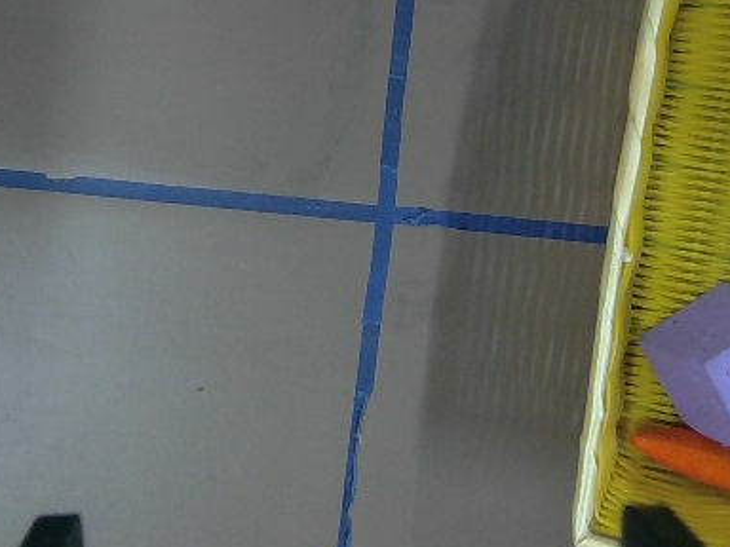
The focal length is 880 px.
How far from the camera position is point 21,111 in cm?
46.8

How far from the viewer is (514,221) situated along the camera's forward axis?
501 millimetres

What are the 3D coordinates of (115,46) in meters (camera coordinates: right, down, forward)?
(-0.137, -0.124, 0.467)

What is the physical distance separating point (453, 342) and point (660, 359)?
0.11m

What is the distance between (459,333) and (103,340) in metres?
0.20

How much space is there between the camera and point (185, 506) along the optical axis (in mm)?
510

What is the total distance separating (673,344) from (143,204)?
289 mm

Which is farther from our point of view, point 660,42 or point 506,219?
point 506,219

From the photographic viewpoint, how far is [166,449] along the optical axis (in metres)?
0.50

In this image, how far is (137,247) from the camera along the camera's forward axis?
19.11 inches

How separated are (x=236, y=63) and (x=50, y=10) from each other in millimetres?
106

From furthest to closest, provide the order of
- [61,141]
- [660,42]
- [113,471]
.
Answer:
[113,471] > [61,141] > [660,42]

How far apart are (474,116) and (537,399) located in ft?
0.54

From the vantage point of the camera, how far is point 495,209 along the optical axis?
49.9 centimetres

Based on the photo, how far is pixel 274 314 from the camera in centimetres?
49.7

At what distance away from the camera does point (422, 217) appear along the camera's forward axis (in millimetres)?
496

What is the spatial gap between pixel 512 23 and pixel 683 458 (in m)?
0.25

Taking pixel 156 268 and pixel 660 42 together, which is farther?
pixel 156 268

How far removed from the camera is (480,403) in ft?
1.69

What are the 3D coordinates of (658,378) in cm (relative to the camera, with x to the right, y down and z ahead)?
(15.7, 5.6, 49.7)

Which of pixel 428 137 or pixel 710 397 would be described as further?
pixel 428 137

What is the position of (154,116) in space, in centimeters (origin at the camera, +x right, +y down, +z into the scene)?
(-11.6, -8.6, 47.5)

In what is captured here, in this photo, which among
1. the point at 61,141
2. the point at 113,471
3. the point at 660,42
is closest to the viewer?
the point at 660,42
